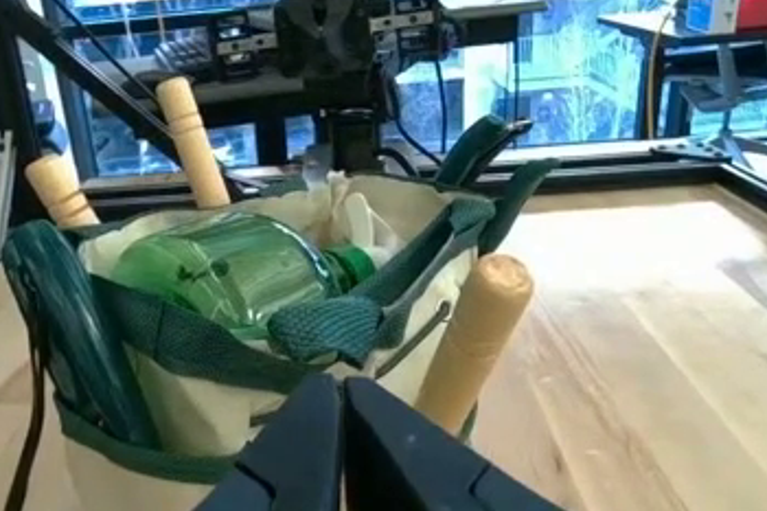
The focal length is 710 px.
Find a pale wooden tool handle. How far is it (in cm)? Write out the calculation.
Location: (498, 288)
Edges: (447, 328), (498, 353)
Span in the image = √((498 - 447)² + (353 - 328)²) = 57 px
Actual span ≈ 1.5 cm
Distance = focal length · actual span / span in the image = 710 · 1.5 / 57 = 18.7 cm
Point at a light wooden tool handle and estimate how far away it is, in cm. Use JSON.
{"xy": [51, 172], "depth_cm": 30.9}
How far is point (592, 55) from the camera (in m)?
3.489
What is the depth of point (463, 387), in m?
0.200
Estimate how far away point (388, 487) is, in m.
0.075
